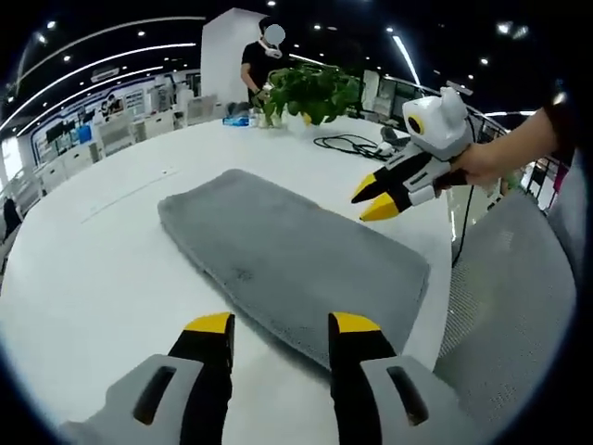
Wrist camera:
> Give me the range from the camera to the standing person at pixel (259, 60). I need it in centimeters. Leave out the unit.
117.3
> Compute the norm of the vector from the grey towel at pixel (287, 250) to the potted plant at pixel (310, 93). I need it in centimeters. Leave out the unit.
59.6
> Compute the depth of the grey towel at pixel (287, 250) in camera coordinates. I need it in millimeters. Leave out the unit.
212
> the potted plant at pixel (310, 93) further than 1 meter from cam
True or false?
false
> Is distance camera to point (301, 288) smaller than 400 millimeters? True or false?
true
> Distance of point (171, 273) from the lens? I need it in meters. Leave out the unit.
0.190
